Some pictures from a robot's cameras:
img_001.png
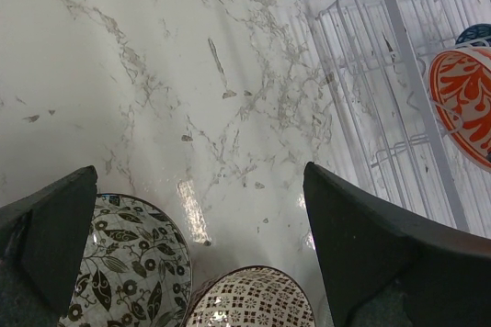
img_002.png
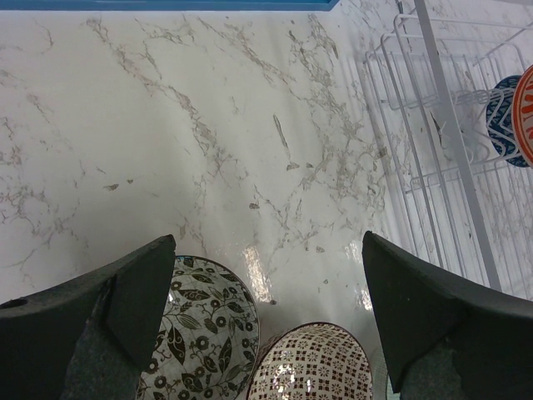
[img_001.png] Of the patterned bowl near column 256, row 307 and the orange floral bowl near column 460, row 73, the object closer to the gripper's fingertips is the patterned bowl.
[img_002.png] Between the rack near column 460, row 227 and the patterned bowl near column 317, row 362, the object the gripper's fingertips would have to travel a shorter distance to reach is the patterned bowl.
